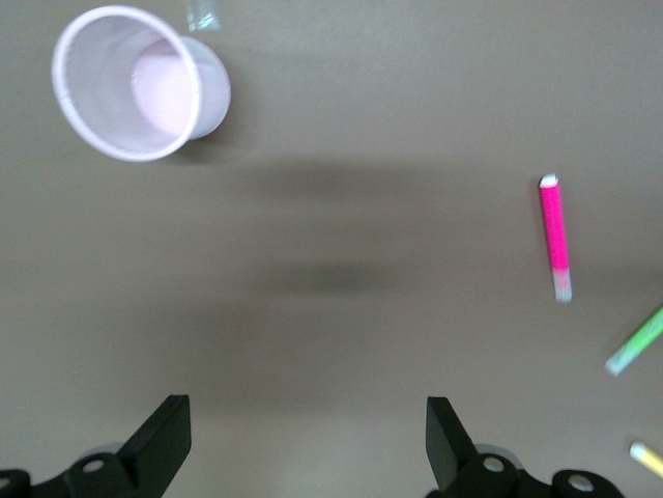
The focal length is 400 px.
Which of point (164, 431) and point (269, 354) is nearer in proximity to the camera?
point (164, 431)

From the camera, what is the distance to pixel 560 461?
19.78 inches

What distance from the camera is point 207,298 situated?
0.410 metres

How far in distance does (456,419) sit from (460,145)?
28.5 cm

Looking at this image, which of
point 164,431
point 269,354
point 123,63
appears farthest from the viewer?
point 269,354

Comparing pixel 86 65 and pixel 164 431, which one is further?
pixel 86 65

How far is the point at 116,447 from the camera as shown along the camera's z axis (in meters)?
0.477

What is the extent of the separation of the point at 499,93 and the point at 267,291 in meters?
0.282

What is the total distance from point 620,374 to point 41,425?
2.204 ft

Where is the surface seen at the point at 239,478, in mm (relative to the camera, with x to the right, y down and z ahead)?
(-120, 284, 503)

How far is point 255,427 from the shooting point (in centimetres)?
47.3

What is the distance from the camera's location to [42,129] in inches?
13.67

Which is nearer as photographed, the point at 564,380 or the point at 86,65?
the point at 86,65

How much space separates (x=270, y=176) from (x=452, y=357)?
274 mm

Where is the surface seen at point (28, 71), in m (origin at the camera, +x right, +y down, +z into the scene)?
(-0.254, -0.151, 0.331)

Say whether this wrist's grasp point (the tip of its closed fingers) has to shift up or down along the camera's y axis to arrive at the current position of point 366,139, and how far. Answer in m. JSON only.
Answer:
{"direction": "up", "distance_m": 0.163}

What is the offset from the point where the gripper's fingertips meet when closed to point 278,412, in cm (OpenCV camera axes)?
(-5.5, 12.2, 30.1)

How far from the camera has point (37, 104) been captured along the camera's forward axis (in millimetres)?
340

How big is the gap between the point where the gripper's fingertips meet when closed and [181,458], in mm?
51

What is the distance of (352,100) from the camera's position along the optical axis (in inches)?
13.54

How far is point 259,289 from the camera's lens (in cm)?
40.8

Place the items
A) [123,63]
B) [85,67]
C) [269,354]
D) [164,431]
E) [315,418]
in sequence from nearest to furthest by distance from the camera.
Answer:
[164,431], [85,67], [123,63], [269,354], [315,418]

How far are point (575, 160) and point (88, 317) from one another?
50.4 centimetres

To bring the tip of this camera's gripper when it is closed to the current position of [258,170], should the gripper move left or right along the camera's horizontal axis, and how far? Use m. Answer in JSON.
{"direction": "left", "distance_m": 0.059}

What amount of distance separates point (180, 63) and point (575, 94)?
0.336 m

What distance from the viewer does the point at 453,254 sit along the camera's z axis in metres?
0.398

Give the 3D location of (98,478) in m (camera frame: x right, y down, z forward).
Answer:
(-0.058, 0.056, 0.099)
